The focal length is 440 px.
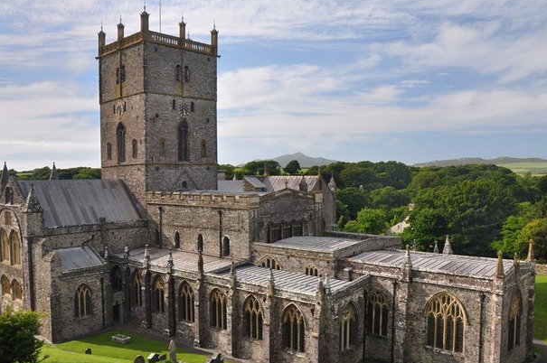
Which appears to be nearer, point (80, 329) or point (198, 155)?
point (80, 329)

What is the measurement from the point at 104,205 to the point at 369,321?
23.2 m

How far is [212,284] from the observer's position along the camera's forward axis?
1146 inches

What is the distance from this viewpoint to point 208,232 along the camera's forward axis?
34024 millimetres

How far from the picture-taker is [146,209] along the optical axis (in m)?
38.1

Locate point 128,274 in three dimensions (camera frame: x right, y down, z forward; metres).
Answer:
(-11.33, 7.33, 34.05)

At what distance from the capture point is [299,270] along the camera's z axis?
1190 inches

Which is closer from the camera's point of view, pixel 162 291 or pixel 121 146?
pixel 162 291

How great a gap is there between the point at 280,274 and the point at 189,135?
1761cm

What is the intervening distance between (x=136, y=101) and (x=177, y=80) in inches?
165

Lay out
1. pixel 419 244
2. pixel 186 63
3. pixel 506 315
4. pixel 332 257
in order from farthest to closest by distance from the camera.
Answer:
pixel 419 244
pixel 186 63
pixel 332 257
pixel 506 315

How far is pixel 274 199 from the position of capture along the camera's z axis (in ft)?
112

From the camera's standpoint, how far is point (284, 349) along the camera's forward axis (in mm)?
25807

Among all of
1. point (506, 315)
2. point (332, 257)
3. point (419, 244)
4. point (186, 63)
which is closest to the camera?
point (506, 315)

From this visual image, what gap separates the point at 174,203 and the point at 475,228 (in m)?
37.7

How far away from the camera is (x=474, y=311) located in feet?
79.0

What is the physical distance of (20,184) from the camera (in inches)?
1279

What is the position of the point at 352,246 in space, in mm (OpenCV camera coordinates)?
(5316, 4388, 30062)

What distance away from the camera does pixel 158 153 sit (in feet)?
127

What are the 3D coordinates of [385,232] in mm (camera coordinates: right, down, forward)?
(17609, 8060, 70053)

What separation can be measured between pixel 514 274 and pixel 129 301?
2658 cm

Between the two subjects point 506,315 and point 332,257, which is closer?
point 506,315

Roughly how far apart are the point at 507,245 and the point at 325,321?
124 feet
